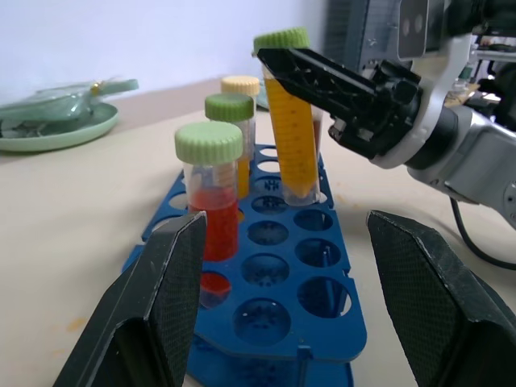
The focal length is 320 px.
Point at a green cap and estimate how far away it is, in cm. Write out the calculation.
Pixel: (212, 143)
Edge pixels: (175, 143), (242, 143)
Size in pixels = 242 - 175 = 67 px
Actual size: about 3.3 cm
Distance = focal length * actual size / size in pixels = 320 * 3.3 / 67 = 15.8 cm
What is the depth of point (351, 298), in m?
0.157
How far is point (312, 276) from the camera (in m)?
0.170
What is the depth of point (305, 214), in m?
0.232
